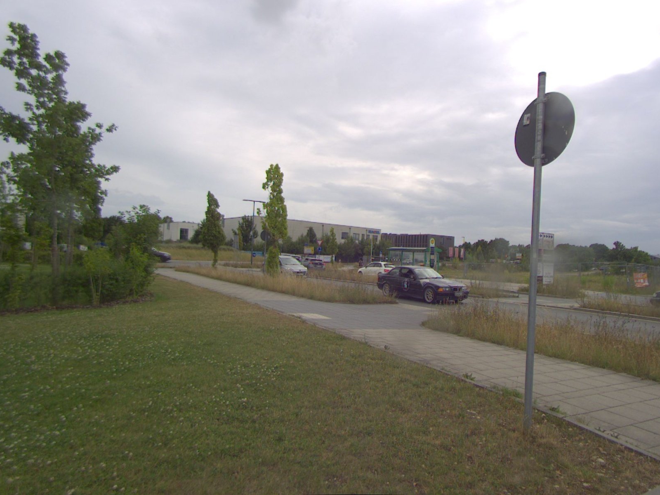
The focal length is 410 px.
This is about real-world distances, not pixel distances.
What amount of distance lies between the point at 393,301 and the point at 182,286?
24.4 feet

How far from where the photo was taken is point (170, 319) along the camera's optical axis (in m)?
7.71

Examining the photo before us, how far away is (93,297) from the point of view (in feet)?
32.0

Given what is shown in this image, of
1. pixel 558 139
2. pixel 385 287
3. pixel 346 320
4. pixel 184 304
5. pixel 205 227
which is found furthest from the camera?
pixel 205 227

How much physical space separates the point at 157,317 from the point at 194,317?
66cm

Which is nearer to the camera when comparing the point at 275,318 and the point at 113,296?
the point at 275,318

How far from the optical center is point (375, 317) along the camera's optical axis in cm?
1018

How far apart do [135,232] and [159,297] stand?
82.4 inches

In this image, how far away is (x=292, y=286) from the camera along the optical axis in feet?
53.8

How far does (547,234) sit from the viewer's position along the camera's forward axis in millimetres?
23811

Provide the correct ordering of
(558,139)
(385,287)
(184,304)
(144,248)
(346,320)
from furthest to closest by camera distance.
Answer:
(385,287) → (144,248) → (184,304) → (346,320) → (558,139)

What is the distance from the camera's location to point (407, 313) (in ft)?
37.0

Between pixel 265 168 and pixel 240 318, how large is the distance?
14.5 m

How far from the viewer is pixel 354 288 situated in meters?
14.3

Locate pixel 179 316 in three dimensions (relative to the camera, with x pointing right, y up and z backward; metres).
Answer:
(-2.89, -1.28, -8.05)

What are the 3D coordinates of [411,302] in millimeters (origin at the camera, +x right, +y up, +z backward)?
(2883, -1871, -14212)

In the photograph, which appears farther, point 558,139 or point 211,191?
point 211,191

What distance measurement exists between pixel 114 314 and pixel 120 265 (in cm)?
327

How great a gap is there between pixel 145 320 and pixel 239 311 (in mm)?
1912

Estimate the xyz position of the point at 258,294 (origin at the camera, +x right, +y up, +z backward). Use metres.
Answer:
(-2.43, -1.54, -14.13)

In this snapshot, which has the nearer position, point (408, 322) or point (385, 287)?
point (408, 322)

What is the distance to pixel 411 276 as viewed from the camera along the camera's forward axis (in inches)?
634

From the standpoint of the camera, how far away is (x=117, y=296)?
34.1 ft
